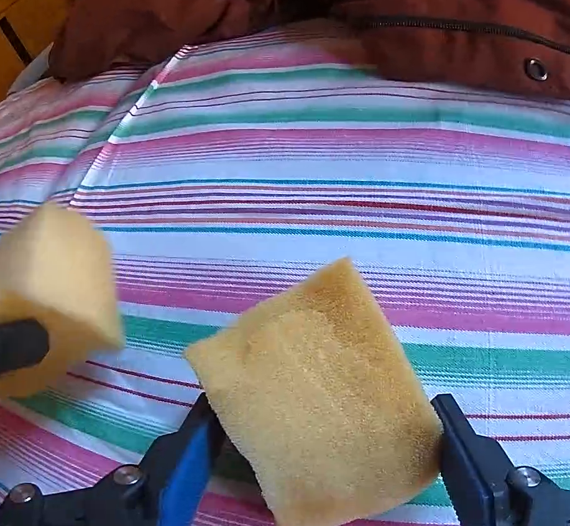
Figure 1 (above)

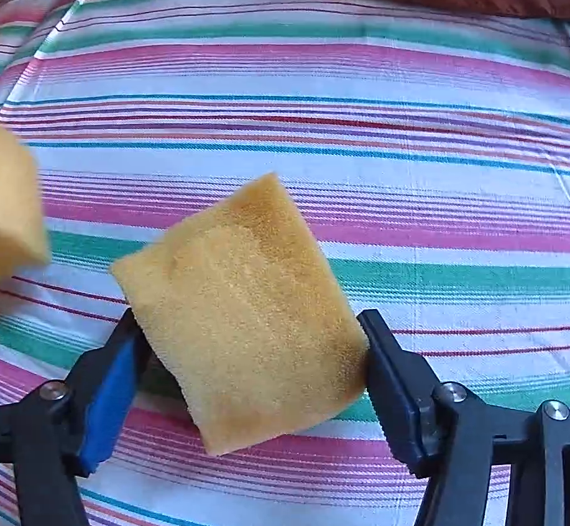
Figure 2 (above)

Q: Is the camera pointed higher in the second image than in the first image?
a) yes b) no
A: b
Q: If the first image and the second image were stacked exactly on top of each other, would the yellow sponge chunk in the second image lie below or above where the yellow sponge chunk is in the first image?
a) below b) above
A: b
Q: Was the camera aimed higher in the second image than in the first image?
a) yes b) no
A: b
